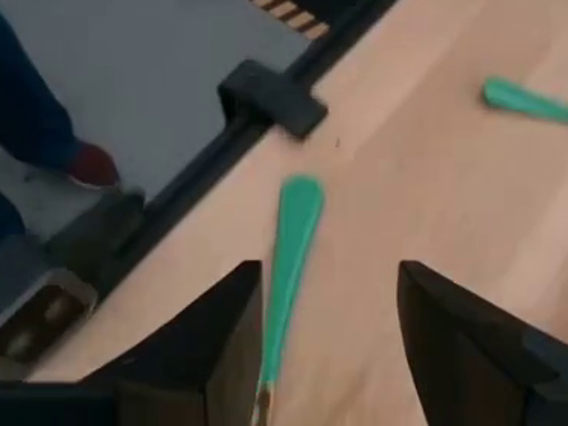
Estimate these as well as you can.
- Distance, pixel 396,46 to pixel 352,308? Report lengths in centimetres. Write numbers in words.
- Sixteen centimetres
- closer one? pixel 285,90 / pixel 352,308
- Pixel 352,308
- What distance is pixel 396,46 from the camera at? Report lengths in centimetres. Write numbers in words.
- Twenty-nine centimetres
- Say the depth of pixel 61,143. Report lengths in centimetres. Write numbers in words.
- One hundred eight centimetres
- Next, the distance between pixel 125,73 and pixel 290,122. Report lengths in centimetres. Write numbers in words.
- One hundred twelve centimetres
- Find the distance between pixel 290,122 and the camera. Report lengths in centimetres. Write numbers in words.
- Twenty-six centimetres
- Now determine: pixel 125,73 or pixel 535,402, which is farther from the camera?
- Pixel 125,73
